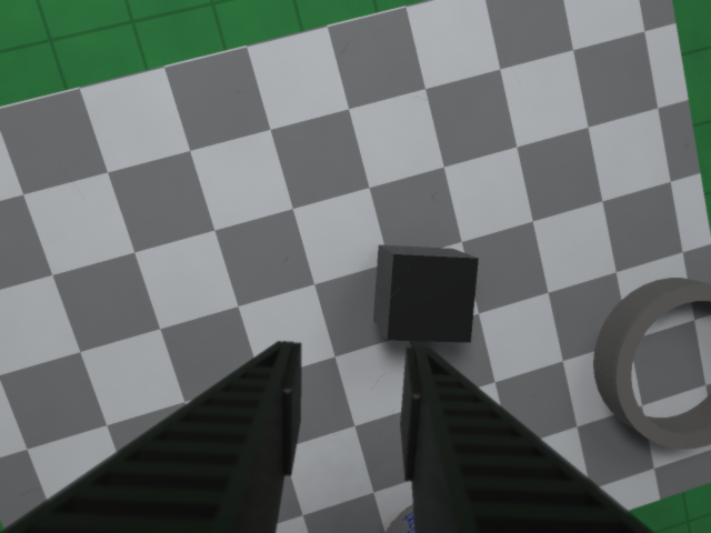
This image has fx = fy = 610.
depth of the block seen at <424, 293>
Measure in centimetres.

28.9 centimetres

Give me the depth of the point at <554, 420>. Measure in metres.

0.354 metres

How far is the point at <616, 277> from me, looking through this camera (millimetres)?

346 millimetres

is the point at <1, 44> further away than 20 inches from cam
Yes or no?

No

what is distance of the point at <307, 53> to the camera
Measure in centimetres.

30.6 centimetres

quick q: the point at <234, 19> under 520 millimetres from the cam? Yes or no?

Yes

